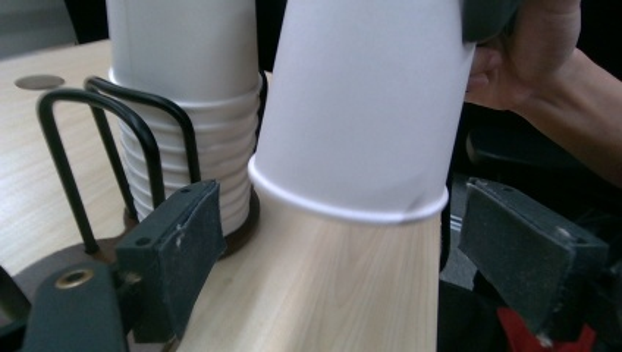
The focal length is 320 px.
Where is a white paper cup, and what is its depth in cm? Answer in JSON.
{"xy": [351, 159], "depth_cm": 10.0}
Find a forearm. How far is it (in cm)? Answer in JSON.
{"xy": [572, 107], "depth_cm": 22.3}
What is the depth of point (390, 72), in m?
0.092
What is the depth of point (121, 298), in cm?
6.2
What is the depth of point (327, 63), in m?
0.094
